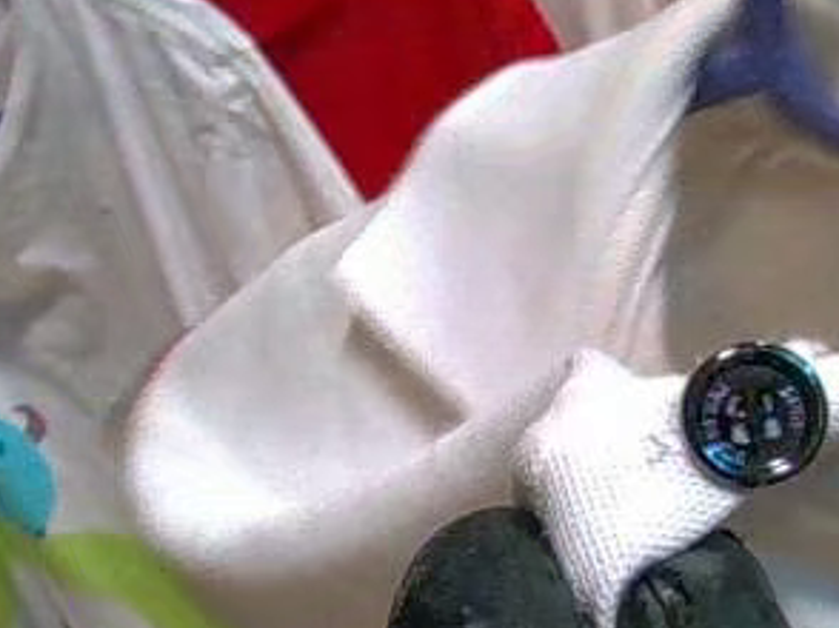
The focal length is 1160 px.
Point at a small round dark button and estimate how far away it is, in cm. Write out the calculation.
Location: (754, 412)
Opposite edges: (732, 349), (778, 484)
Apparent size = sqrt((778 - 732)^2 + (484 - 349)^2) = 143 px
True size ≈ 1.0 cm
Distance = focal length * true size / apparent size = 1160 * 1.0 / 143 = 8.1 cm
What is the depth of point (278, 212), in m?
0.543
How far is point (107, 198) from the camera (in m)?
0.554
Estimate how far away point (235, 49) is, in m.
0.506
